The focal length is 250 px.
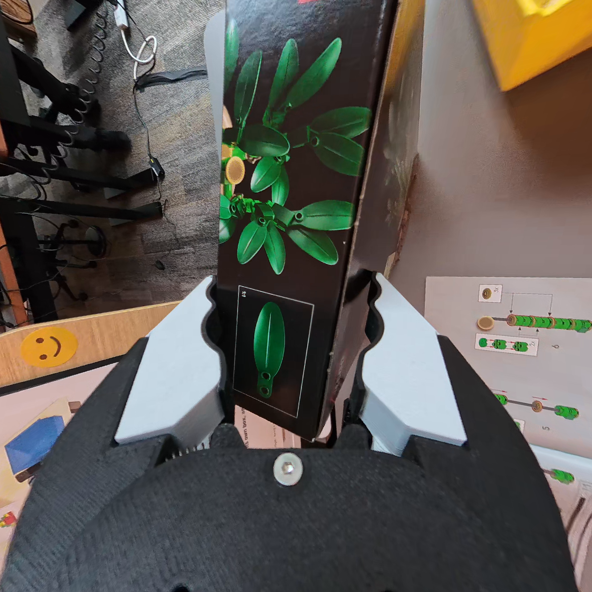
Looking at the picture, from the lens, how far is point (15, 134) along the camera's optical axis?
3.380ft

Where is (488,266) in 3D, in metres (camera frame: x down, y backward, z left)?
(-0.033, -0.279, -0.216)

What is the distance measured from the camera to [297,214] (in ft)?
0.306

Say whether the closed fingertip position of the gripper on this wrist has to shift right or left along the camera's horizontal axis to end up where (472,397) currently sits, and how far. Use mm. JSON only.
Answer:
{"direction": "right", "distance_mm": 48}

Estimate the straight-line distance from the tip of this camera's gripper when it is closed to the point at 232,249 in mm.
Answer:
52

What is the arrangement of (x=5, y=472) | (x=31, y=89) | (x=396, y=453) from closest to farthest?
1. (x=396, y=453)
2. (x=5, y=472)
3. (x=31, y=89)

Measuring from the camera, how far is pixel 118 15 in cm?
133.0

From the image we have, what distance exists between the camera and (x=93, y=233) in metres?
1.951

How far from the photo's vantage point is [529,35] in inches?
6.51

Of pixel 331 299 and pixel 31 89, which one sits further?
pixel 31 89

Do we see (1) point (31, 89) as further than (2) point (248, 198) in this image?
Yes

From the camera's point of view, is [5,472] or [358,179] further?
[5,472]

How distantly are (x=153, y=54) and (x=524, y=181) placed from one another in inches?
74.83

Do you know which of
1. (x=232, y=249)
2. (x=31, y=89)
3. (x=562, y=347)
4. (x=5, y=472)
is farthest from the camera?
(x=31, y=89)

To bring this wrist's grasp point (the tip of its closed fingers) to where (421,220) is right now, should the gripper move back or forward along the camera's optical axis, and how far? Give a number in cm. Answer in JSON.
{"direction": "forward", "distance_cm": 14.8}

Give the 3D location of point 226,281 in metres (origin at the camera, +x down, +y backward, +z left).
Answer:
(-0.007, -0.114, 0.032)

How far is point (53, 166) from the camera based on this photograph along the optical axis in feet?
4.108

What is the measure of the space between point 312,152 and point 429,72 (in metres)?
0.302

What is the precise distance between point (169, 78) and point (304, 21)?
178.1 centimetres

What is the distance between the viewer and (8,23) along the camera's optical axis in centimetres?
167.5

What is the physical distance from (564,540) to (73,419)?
4.21 inches

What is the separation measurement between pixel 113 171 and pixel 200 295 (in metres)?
2.174

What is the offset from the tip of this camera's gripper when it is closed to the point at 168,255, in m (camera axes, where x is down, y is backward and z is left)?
(-0.247, -1.445, 0.820)

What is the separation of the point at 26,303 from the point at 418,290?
1.423m

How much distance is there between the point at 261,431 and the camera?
0.852 ft

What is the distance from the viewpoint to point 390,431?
0.212ft

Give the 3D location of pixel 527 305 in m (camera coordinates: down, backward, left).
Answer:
(0.010, -0.269, -0.251)
